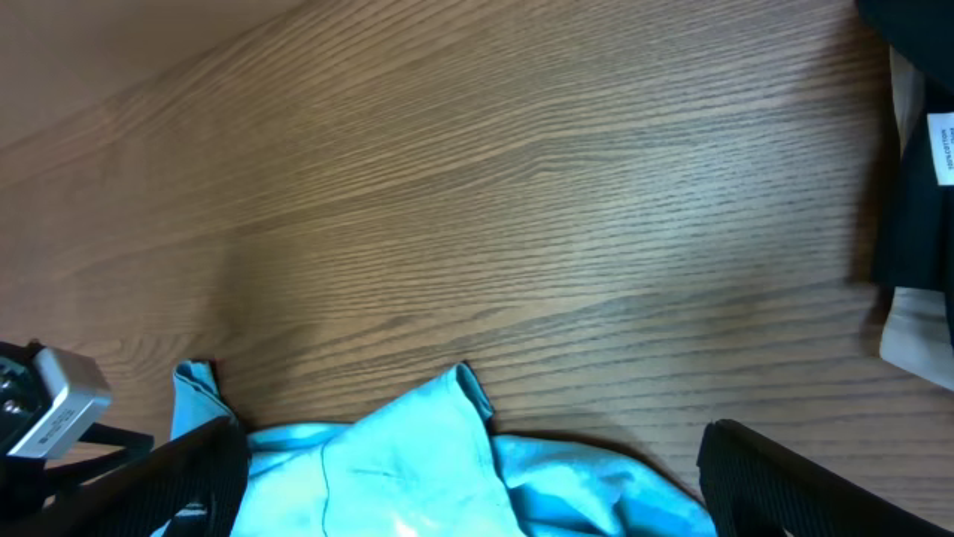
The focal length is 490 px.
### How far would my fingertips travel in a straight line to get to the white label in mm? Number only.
186

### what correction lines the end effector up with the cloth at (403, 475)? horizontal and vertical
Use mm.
49 left, then 198 down

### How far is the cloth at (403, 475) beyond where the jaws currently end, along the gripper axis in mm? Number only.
171

